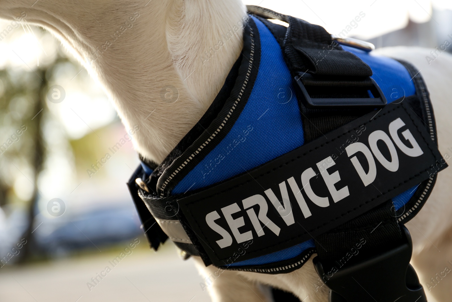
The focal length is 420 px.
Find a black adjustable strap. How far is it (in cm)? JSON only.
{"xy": [322, 66], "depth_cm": 25.4}
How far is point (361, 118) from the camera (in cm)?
25.4
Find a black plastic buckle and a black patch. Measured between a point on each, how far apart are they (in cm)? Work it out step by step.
Black plastic buckle: at (342, 102), depth ≈ 25.2 cm
Black patch: at (317, 183), depth ≈ 24.5 cm
Gap in the image plane ≈ 5.1 cm
Depth gap = 25.2 - 24.5 = 0.7 cm
Distance = sqrt(gap in the image plane^2 + depth gap^2) = sqrt(5.1^2 + 0.7^2) = 5.1 cm
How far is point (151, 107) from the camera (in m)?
0.269
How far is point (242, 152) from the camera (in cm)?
24.6
